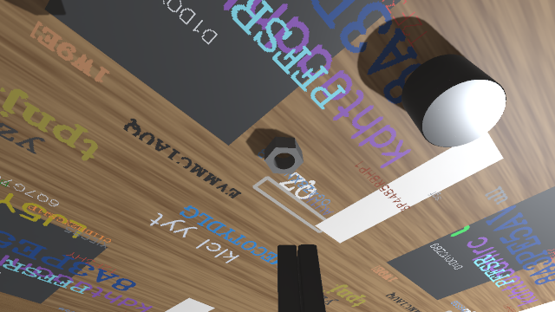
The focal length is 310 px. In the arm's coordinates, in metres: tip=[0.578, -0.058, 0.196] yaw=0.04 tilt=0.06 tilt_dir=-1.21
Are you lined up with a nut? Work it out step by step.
Nut: at (284, 162)
Spot straight below the gripper: (283, 114)
Gap right in the image ~ 0.000 m
Gap up in the image ~ -0.040 m
Image right, in the arm's axes = (cos(yaw), sin(yaw)) = (cos(0.04), sin(0.04)) = (0.999, 0.040)
Image up, in the arm's axes = (-sin(yaw), cos(yaw)) = (-0.040, 0.999)
Move = gap right * image right + gap up * image up = 0.000 * (0.999, 0.040) + (-0.040) * (-0.040, 0.999) = (0.002, -0.040) m
Goal = tip + move = (0.578, -0.058) + (0.002, -0.040) = (0.580, -0.098) m
Distance to move = sqrt(0.002**2 + (-0.040)**2) = 0.040 m
Lined up (within 0.02 m)? 0.040 >= 0.02, so no
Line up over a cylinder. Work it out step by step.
Cylinder: at (453, 100)
Spot straight below the gripper: (283, 114)
Gap right in the image ~ 0.095 m
Gap up in the image ~ 0.030 m
Image right, in the arm's axes = (cos(yaw), sin(yaw)) = (cos(0.04), sin(0.04)) = (0.999, 0.040)
Image up, in the arm's axes = (-sin(yaw), cos(yaw)) = (-0.040, 0.999)
Move = gap right * image right + gap up * image up = 0.095 * (0.999, 0.040) + 0.030 * (-0.040, 0.999) = (0.094, 0.034) m
Goal = tip + move = (0.578, -0.058) + (0.094, 0.034) = (0.672, -0.024) m
Distance to move = sqrt(0.094**2 + 0.034**2) = 0.100 m
Already lined up (within 0.02 m)? 0.100 >= 0.02, so no
